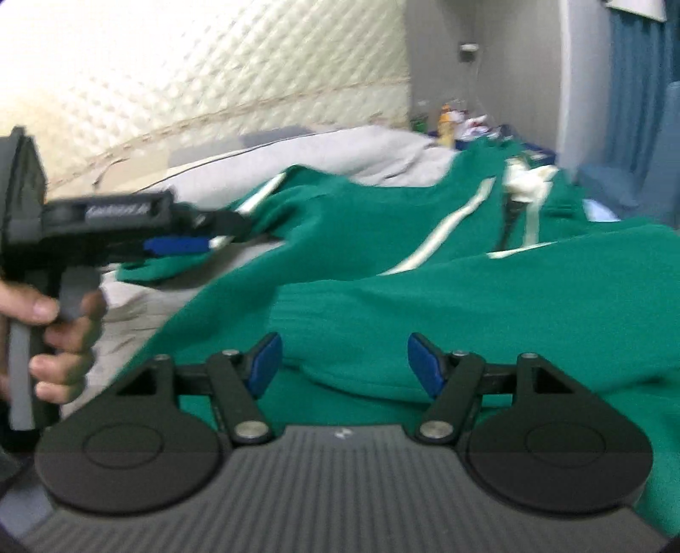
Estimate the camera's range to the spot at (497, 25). I'd estimate 0.919 m.
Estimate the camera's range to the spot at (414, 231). I'd estimate 0.400 m.
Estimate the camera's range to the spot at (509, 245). I'd estimate 0.354 m.
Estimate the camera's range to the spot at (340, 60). I'd estimate 0.857 m.
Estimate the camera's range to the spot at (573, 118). I'd estimate 1.019 m.
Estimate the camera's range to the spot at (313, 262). I'd estimate 0.332 m.
